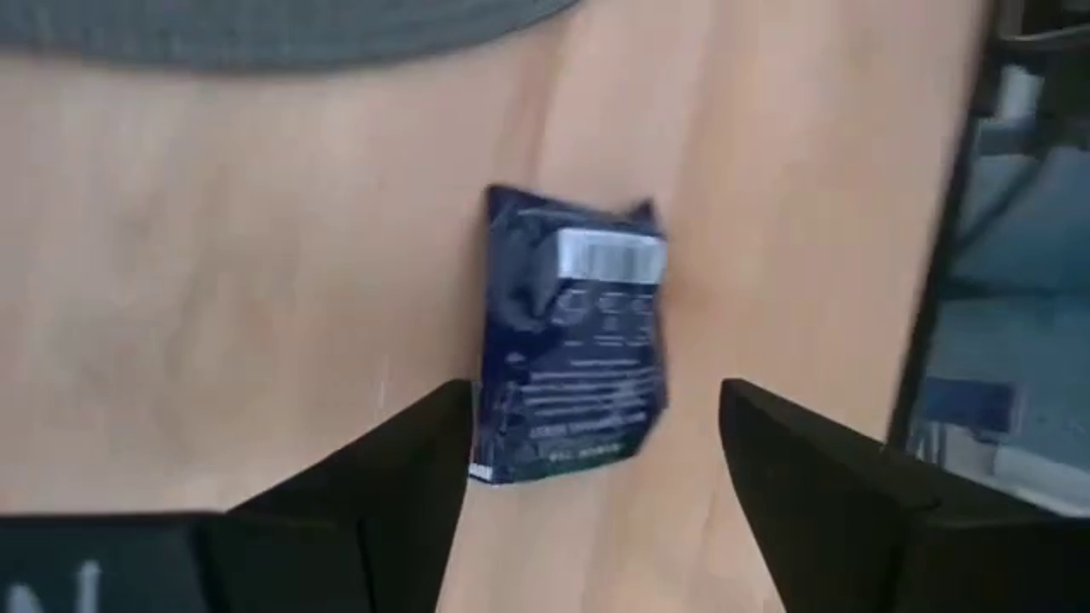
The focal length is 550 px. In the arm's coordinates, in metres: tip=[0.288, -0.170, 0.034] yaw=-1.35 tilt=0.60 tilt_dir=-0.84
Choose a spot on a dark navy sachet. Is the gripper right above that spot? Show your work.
Dark navy sachet: at (573, 373)
Going straight down, the gripper lands at: (539, 385)
Offset right in the picture ≈ 0.010 m
Offset up in the picture ≈ 0.002 m
Picture right, in the arm's axes = (cos(yaw), sin(yaw)) = (cos(-1.35), sin(-1.35)) = (0.219, -0.976)
Picture up, in the arm's axes = (-sin(yaw), cos(yaw)) = (0.976, 0.219)
Move = offset right · picture right + offset up · picture up = 0.010 · (0.219, -0.976) + 0.002 · (0.976, 0.219) = (0.004, -0.009) m
New position = tip + move = (0.288, -0.170) + (0.004, -0.009) = (0.292, -0.179) m
Distance to move = √(0.004² + (-0.009)²) = 0.010 m
Lined up (within 0.02 m)? 0.010 < 0.02, so yes
